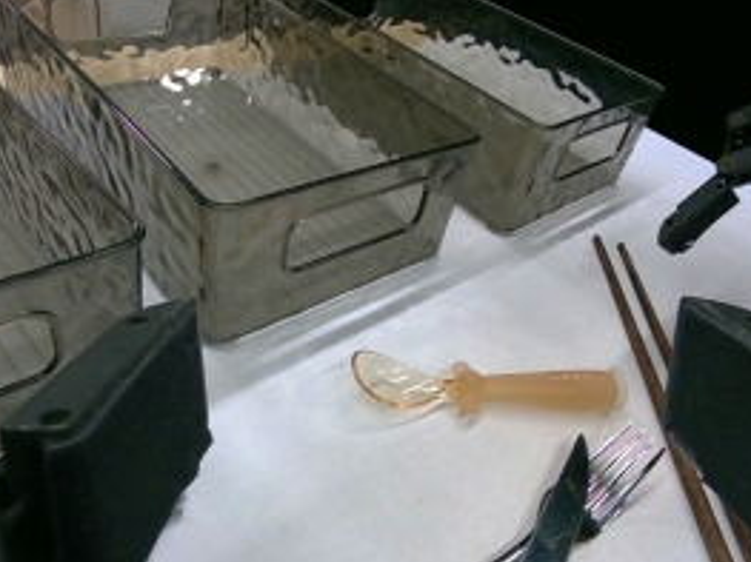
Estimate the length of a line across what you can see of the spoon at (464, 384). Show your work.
Physical span ≈ 12.6 cm
Edge pixels: (354, 377), (624, 396)
Span in pixels = √((624 - 354)² + (396 - 377)²) = 271 px
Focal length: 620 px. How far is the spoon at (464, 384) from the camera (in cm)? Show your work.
Depth = focal length × physical span / span in pixels = 620 × 12.6 / 271 = 28.8 cm
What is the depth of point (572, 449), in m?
0.255
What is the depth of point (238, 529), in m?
0.215
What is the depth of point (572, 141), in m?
0.368
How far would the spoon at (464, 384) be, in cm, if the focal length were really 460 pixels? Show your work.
Depth = focal length × physical span / span in pixels = 460 × 12.6 / 271 = 21.4 cm
